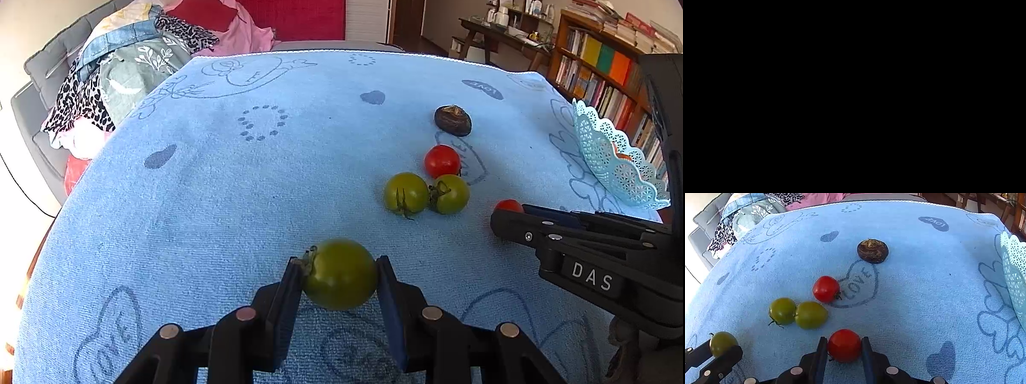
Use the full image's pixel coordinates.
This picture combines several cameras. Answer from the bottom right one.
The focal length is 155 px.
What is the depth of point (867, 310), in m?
0.156
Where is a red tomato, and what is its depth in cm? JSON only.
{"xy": [844, 344], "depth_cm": 11.4}
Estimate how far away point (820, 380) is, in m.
0.082
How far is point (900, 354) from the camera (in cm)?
12.3
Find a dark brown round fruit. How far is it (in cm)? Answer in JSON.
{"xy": [872, 250], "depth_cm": 18.4}
